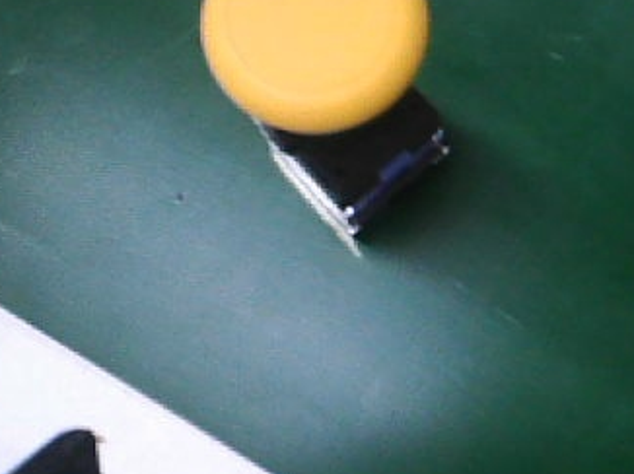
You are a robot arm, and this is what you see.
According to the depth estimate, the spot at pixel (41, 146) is 240mm from the camera.
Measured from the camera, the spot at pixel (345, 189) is 203mm away.
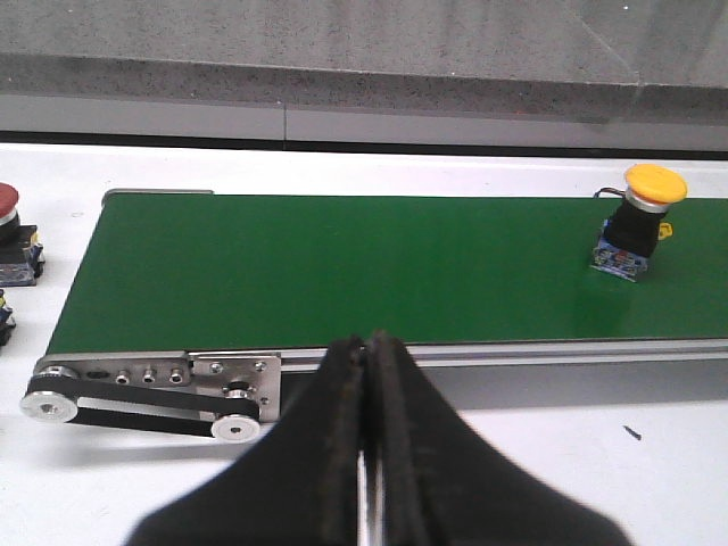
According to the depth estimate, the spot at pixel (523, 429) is 378mm from the camera.
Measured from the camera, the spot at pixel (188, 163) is 572mm away.
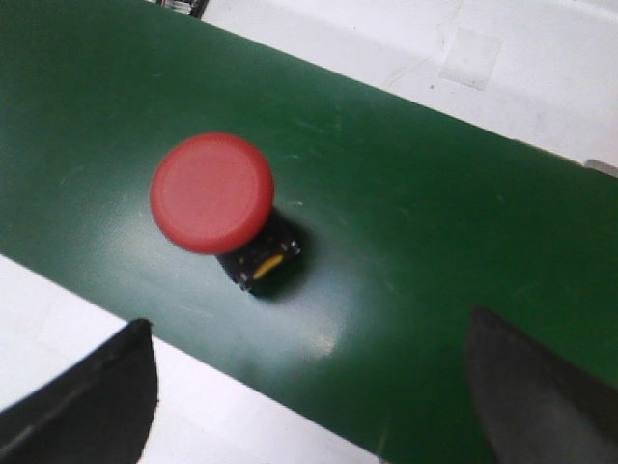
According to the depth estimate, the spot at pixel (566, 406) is 75mm from the camera.
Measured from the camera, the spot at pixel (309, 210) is 216mm away.
